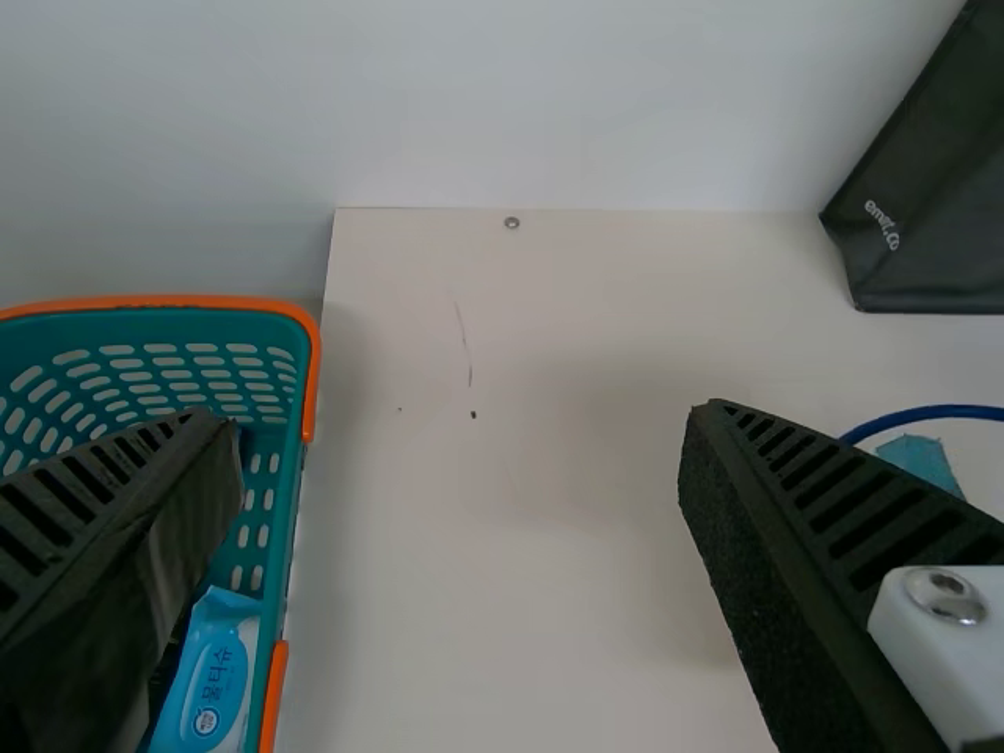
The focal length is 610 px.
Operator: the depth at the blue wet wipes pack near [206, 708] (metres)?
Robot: 0.445
